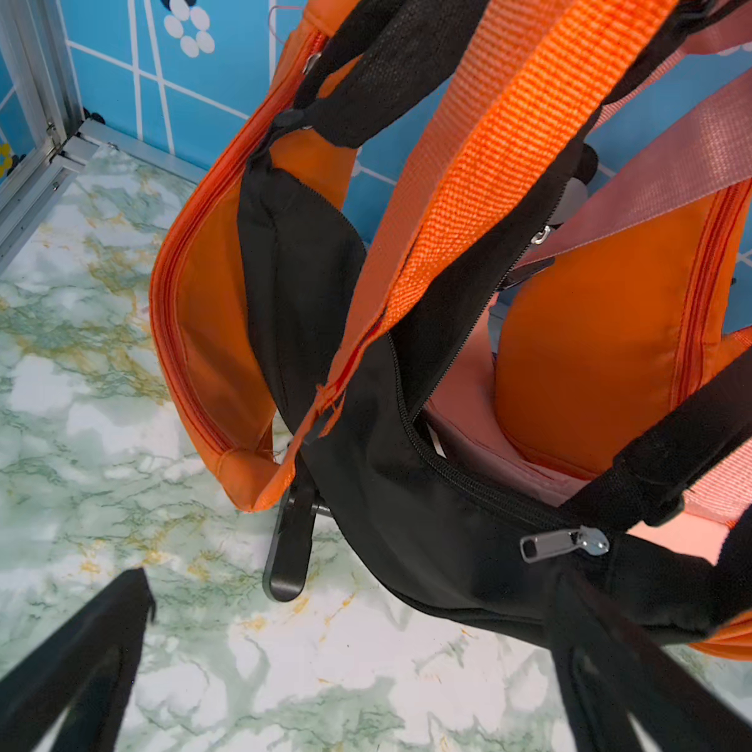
If rows were numbered upward starting from the bottom edge, which of the orange strap at (551, 53) or the black strap at (717, 429) would be in a higher-numbered row?
Answer:
the orange strap
If you swept your eyes down from the top edge of the picture, which of the black strap at (717, 429) or the orange strap at (551, 53) would you come to first?
Answer:
the orange strap
A gripper sweeps horizontally across the image from the right edge to the left edge. Which does it pass first, the black strap at (717, 429) or the orange strap at (551, 53)?
Answer:
the black strap
After a horizontal flip of the image, would the orange strap at (551, 53) sit on the right side of the black strap at (717, 429)?
Answer:
yes
